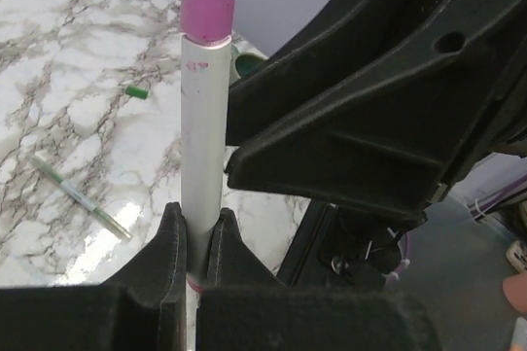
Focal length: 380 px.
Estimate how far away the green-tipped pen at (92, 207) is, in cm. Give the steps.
Actual size ≈ 14.9 cm
Opposite edges: (32, 156), (128, 238)
Apparent size = √((128 - 32)² + (238 - 156)²) = 126 px
Depth = focal length · actual size / apparent size = 380 · 14.9 / 126 = 44.9 cm
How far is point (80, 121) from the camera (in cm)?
50.0
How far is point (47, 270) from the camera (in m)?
0.384
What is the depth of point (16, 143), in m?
0.444
